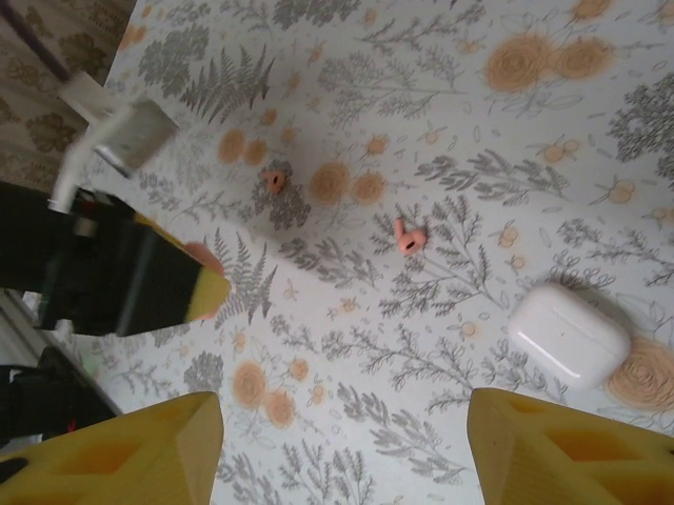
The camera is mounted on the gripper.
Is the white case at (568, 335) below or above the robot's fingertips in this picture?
above
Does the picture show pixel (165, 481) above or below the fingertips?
below
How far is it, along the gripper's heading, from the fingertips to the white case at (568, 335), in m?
0.116
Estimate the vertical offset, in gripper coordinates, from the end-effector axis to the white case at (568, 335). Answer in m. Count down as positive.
0.067
